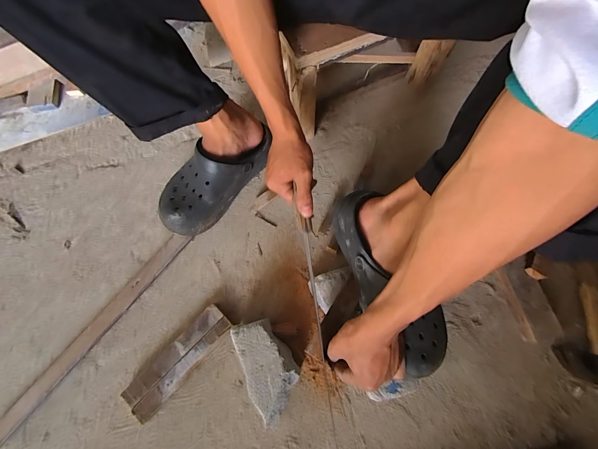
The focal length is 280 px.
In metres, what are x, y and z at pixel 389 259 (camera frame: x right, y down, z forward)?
(0.115, 0.044, 0.360)

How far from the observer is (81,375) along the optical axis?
497 millimetres

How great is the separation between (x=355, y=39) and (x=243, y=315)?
49.0cm

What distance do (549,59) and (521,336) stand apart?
0.54 metres

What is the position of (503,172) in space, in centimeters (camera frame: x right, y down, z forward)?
(12.8, -3.2, 17.8)

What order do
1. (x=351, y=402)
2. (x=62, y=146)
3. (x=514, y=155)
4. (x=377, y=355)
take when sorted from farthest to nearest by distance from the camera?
(x=62, y=146) > (x=351, y=402) > (x=377, y=355) > (x=514, y=155)

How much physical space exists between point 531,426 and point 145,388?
63.9 centimetres

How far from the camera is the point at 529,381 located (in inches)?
19.03

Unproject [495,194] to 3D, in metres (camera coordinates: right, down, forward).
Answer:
(0.128, -0.019, 0.186)

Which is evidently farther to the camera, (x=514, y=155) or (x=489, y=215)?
(x=489, y=215)

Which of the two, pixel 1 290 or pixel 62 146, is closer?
pixel 1 290

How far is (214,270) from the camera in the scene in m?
0.55

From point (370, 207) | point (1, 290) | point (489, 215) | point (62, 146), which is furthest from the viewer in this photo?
point (62, 146)

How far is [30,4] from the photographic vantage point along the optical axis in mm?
296

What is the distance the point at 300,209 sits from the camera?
0.41 meters

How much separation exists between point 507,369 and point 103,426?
0.69 meters

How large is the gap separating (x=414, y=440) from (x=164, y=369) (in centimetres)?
43.0

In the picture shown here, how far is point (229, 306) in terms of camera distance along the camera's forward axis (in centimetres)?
52.7

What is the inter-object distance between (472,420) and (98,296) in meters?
0.69

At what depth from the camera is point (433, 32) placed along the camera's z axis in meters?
0.31

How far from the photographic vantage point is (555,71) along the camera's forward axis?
4.96 inches

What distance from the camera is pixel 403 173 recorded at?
58.5 centimetres

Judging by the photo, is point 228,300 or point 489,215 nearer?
point 489,215
